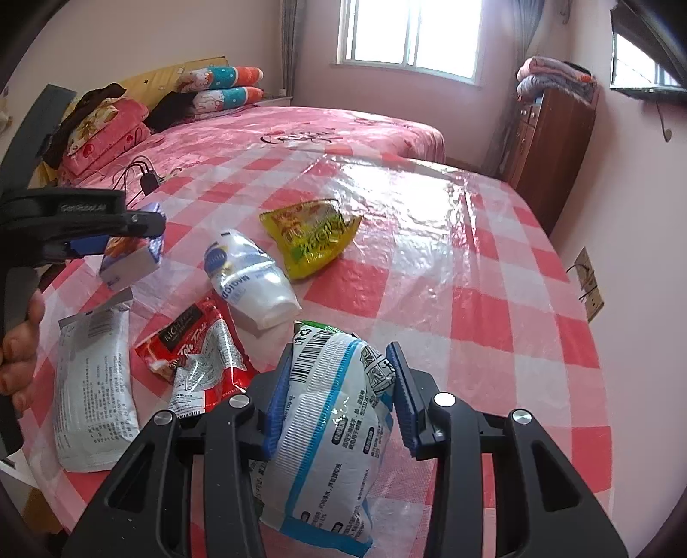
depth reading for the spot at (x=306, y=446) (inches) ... 3.0
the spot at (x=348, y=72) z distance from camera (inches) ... 80.3
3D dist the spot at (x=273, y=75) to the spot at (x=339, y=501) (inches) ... 129.1
